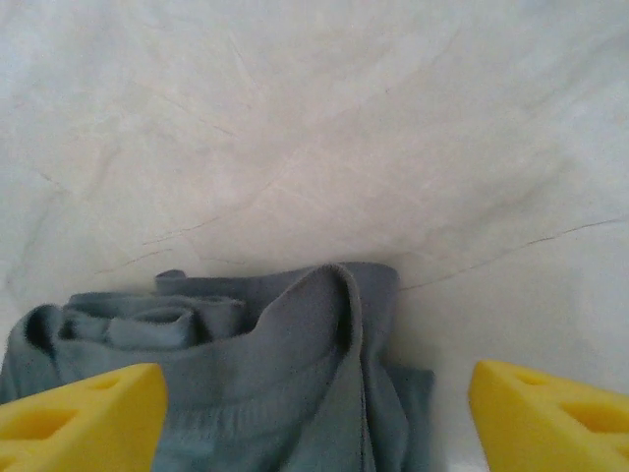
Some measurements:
(1) Are the camera and the point at (450, 28) separated by more than 9 inches? Return JSON.
Solution: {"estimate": false}
(2) Tell me the distance between the camera and the point at (236, 421). Measure in inches. Return JSON.
Solution: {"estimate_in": 4.9}
(3) Could you estimate how far the point at (512, 424) is from the camera (inches)? Return JSON.
Solution: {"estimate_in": 2.9}
(4) Depth reading at the point at (98, 372) (inches)? Return JSON.
Solution: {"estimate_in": 6.5}
(5) How far is the point at (341, 71) from me, looking through this camera (inches)? Return JSON.
Solution: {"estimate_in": 6.2}
(6) What's the z-distance of the point at (241, 243) from the camera (inches)? Return JSON.
Solution: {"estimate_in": 7.3}
(7) what is distance of the point at (243, 168) to the camera
Measure in inches. Return JSON.
Solution: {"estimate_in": 7.1}
